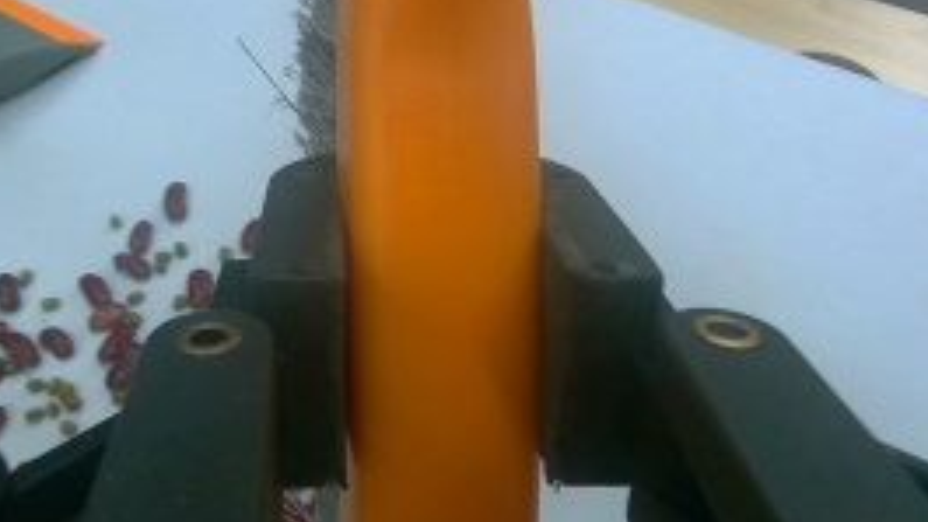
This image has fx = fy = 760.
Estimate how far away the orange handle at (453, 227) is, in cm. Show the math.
Actual size ≈ 2.1 cm
Edge pixels: (349, 228), (538, 227)
Size in pixels = √((538 - 349)² + (228 - 227)²) = 189 px
Depth = focal length × actual size / size in pixels = 760 × 2.1 / 189 = 8.4 cm
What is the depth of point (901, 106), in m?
0.32
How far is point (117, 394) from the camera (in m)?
0.23
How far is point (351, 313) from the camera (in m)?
0.08
